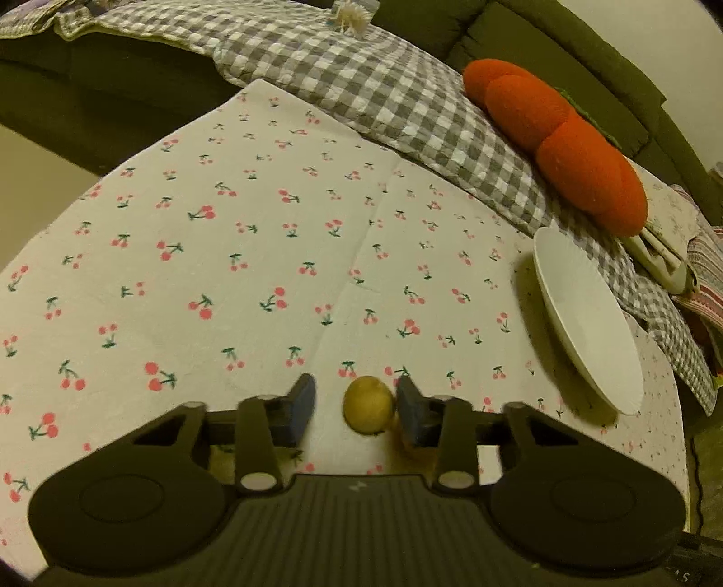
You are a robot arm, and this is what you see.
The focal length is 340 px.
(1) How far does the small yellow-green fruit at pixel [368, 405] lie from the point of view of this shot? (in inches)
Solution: 6.2
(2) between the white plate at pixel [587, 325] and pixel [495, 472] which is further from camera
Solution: white plate at pixel [587, 325]
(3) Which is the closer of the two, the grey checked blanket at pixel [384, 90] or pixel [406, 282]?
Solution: pixel [406, 282]
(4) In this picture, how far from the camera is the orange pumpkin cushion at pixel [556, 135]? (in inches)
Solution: 12.6
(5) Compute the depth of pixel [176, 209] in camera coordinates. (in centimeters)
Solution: 19.1
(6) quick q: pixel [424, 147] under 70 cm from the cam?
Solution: Yes
